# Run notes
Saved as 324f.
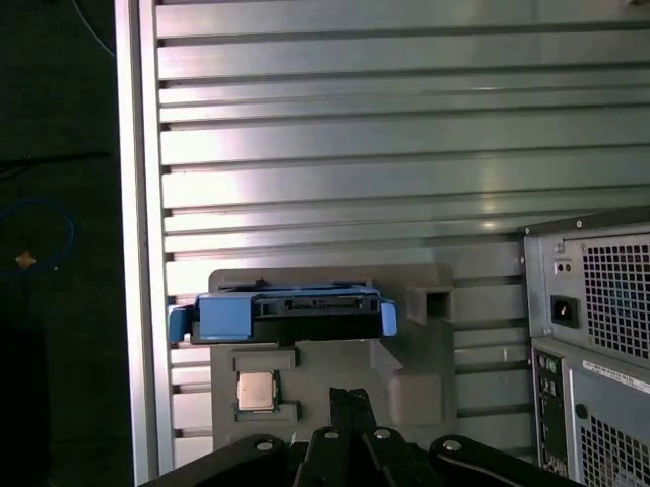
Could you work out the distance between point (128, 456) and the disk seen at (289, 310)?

1.222 m

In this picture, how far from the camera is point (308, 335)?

0.210 m

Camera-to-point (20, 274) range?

1.151 m

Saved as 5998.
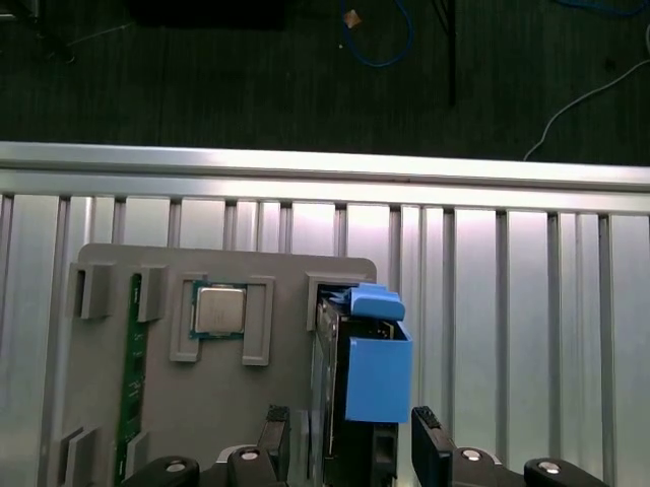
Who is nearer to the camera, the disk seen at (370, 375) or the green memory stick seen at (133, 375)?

the disk

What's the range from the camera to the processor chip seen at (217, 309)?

0.263 m

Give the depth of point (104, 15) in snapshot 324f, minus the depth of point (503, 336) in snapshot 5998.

0.898 m

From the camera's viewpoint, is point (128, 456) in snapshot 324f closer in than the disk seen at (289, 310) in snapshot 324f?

no

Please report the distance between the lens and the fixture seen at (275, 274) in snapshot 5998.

0.275 m

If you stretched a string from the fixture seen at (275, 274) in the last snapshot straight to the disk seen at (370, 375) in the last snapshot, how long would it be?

0.158 m

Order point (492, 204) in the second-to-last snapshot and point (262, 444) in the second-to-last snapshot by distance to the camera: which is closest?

point (262, 444) in the second-to-last snapshot

